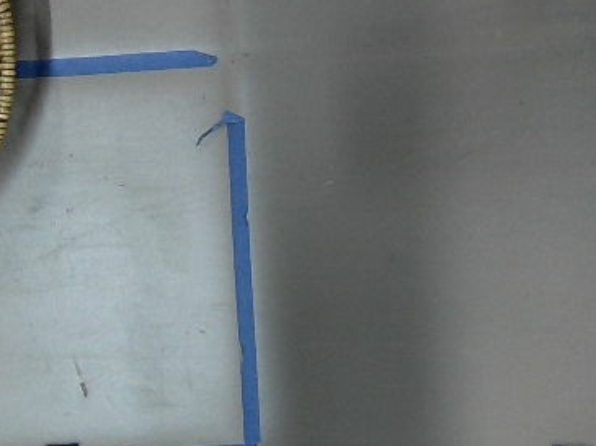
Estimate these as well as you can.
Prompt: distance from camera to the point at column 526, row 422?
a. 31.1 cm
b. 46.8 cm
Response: b. 46.8 cm

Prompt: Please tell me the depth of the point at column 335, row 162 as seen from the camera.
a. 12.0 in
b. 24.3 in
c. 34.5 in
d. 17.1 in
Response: d. 17.1 in

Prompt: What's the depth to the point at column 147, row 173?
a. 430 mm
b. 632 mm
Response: a. 430 mm

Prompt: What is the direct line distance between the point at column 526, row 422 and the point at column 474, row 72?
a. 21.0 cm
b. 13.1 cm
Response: a. 21.0 cm

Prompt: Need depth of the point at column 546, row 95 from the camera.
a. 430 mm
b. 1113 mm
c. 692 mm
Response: a. 430 mm

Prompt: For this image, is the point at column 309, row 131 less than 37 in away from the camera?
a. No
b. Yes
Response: b. Yes

